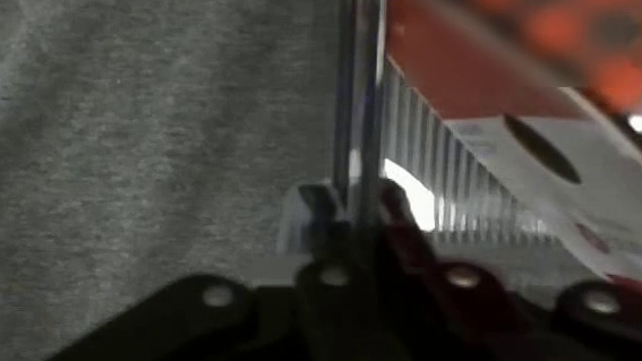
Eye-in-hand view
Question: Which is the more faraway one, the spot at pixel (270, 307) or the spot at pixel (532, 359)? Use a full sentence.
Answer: Between the spot at pixel (270, 307) and the spot at pixel (532, 359), the object deeper in the scene is the spot at pixel (270, 307).

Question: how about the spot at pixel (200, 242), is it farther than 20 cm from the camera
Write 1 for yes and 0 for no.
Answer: 1

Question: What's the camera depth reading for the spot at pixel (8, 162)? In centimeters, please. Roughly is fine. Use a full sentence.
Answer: The estimated depth of the spot at pixel (8, 162) from the camera is 25 cm.

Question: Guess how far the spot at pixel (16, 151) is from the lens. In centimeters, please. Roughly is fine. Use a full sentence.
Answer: The distance from the camera to the spot at pixel (16, 151) is 25 cm.

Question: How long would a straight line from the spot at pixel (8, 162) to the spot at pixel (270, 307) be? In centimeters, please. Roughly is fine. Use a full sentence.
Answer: The real-world distance between the spot at pixel (8, 162) and the spot at pixel (270, 307) is approximately 16 cm.

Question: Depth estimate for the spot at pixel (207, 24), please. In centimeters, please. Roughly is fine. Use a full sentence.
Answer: In this image, the depth of the spot at pixel (207, 24) is roughly 26 cm.

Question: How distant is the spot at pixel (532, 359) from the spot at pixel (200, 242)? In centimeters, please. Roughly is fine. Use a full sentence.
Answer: Going straight from the spot at pixel (200, 242) to the spot at pixel (532, 359) covers 17 cm.

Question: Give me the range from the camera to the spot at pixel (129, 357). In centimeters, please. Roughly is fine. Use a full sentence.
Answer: In camera coordinates, the spot at pixel (129, 357) has a depth of 10 cm.

